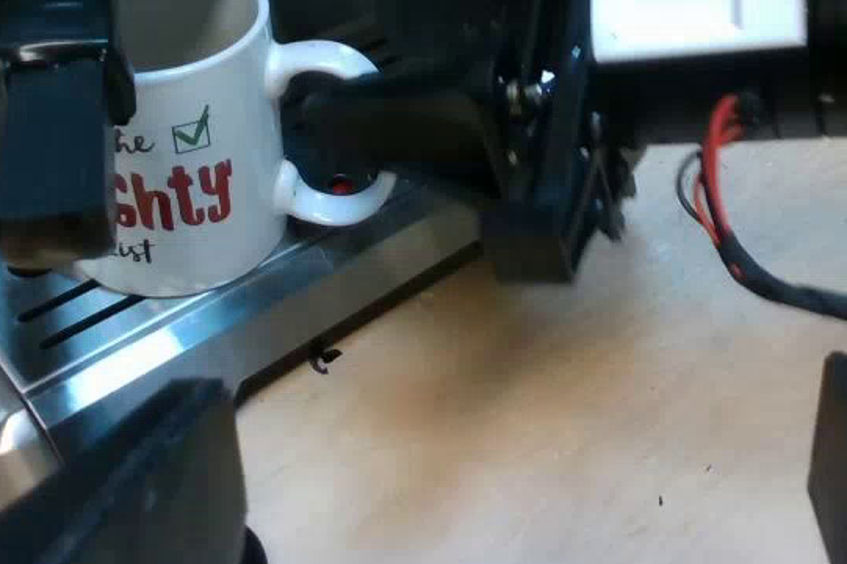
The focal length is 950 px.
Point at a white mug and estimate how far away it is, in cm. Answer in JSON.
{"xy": [207, 187], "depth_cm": 31.0}
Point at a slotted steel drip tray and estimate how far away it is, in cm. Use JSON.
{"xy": [85, 351], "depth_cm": 31.8}
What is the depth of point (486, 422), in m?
0.38
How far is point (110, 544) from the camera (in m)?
0.08
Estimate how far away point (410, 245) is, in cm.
38.8
